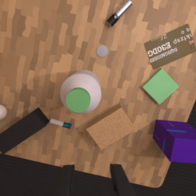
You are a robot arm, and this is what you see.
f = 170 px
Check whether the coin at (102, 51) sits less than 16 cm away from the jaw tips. No.
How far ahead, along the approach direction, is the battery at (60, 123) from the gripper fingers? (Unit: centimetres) 23.7 cm.
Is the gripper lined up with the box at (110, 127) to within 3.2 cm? No.
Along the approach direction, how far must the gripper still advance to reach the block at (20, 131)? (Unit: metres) 0.221 m.
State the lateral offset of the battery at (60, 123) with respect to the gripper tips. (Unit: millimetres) 62 mm left.
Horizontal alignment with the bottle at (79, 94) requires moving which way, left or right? Left.
